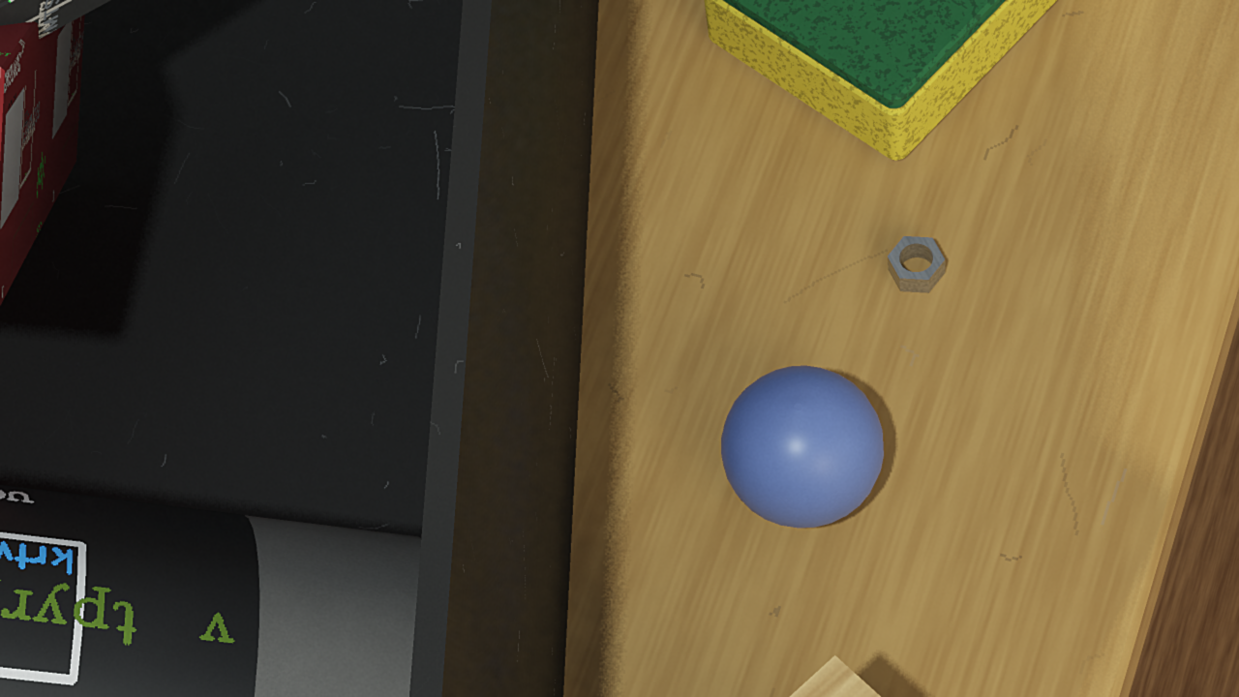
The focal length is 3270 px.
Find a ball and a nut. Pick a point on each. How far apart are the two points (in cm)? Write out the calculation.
Ball: pixel (801, 446), depth ~ 78.1 cm
Nut: pixel (912, 251), depth ~ 84.6 cm
Difference across the image ~ 5.8 cm
Depth difference = 84.6 - 78.1 = 6.5 cm
Straight-line distance = sqrt(difference across the image**2 + depth difference**2) = sqrt(5.8**2 + 6.5**2) = 8.7 cm
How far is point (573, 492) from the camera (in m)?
0.823
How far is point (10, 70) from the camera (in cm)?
71.8
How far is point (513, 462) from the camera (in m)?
0.714
